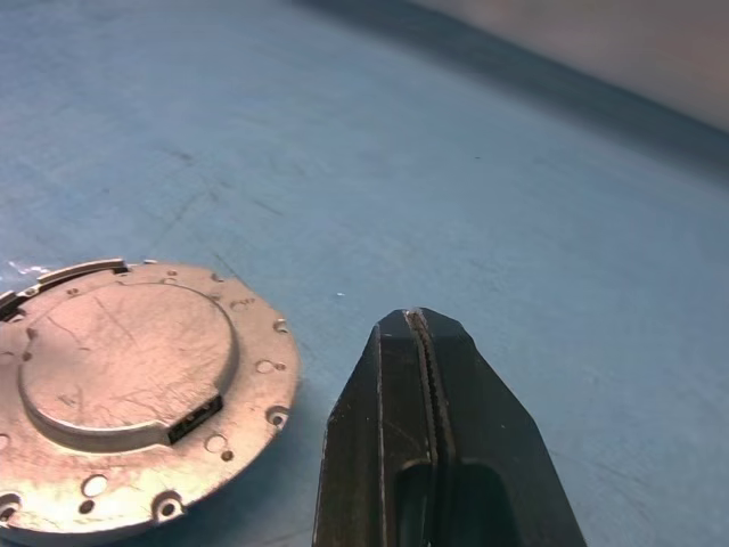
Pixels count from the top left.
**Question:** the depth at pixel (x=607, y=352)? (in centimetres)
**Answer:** About 22.9 centimetres.

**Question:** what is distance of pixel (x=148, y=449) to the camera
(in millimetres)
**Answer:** About 115 millimetres.

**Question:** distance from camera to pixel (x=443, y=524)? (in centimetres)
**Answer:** About 6.3 centimetres.

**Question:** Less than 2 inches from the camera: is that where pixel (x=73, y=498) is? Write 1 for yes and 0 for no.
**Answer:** 0

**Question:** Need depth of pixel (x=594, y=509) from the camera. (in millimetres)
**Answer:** About 168 millimetres.

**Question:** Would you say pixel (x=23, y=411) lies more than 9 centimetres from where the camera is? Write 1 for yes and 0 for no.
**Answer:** 1

